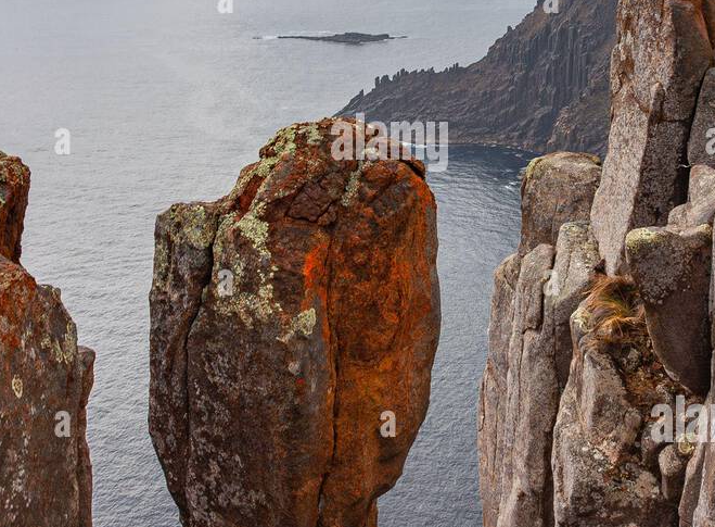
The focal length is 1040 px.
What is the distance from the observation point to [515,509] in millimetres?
34065

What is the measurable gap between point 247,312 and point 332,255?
8.00 ft

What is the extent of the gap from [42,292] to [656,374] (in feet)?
52.6

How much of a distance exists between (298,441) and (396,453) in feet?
9.92

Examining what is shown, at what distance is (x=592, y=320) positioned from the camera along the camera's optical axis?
29513mm

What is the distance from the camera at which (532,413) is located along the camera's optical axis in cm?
3340

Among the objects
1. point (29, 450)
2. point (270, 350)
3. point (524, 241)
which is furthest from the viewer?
point (524, 241)

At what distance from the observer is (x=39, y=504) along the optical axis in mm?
18504

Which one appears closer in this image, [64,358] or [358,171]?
[64,358]

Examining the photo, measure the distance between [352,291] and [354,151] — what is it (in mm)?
3497

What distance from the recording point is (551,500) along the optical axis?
33.3 m

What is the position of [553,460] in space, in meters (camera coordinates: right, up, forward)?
(5.77, -5.74, 30.69)

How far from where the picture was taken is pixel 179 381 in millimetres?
26141

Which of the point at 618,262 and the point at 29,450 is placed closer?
the point at 29,450

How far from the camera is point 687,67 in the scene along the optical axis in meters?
30.1

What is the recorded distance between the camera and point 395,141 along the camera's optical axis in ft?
86.9

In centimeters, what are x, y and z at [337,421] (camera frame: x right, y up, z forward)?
(-47, -387, 2597)

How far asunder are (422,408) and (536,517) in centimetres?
870

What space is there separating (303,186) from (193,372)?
17.4 ft

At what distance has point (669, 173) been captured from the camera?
30845 mm

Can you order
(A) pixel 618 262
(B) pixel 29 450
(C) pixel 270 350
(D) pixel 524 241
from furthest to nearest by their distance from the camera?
(D) pixel 524 241
(A) pixel 618 262
(C) pixel 270 350
(B) pixel 29 450

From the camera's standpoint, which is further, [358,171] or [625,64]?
[625,64]

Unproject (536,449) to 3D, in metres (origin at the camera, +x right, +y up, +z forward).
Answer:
(5.68, -5.86, 33.16)
